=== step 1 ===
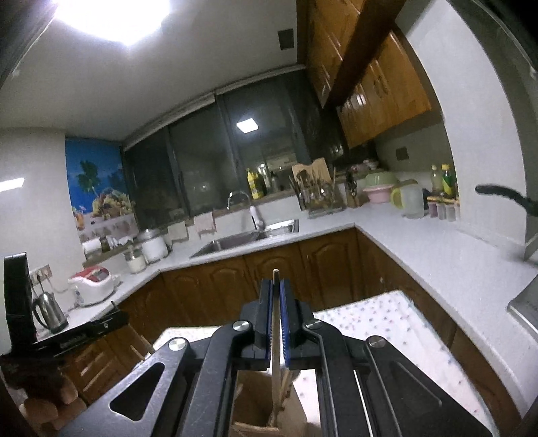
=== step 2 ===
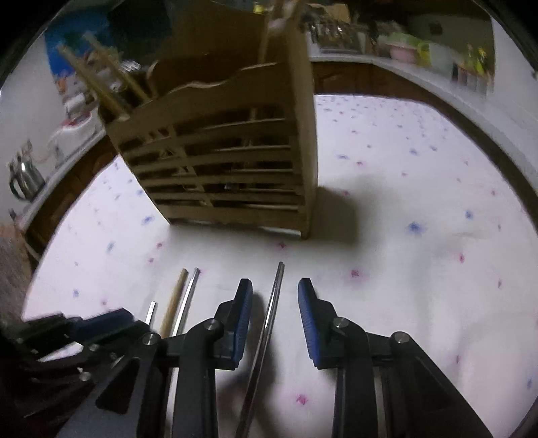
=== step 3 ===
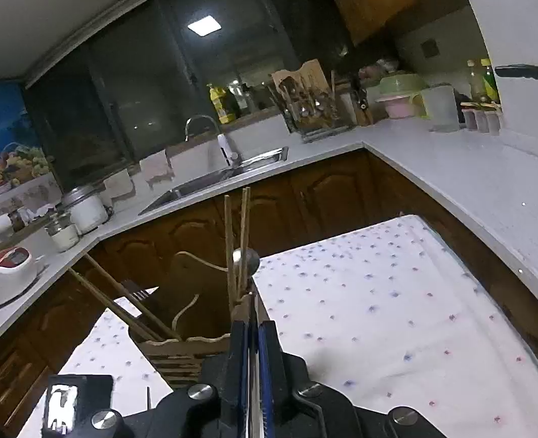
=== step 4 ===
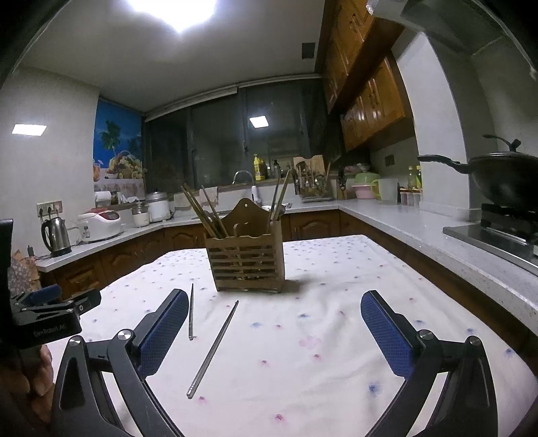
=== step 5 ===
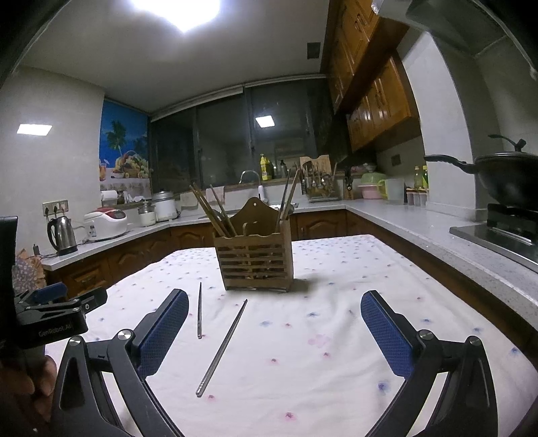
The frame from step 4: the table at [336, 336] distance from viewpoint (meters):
0.24
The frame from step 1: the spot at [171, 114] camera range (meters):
1.79
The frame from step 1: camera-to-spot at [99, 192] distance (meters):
1.52
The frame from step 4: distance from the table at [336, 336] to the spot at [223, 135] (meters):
2.32
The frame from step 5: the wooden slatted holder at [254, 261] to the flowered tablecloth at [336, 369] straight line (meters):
0.26
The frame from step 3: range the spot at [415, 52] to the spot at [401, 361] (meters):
1.72
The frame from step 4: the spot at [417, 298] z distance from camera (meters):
0.27
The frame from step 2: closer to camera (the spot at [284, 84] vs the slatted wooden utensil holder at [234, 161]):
spot at [284, 84]
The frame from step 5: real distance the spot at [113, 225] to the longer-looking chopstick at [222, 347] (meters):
1.30
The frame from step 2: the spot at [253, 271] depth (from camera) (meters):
0.14
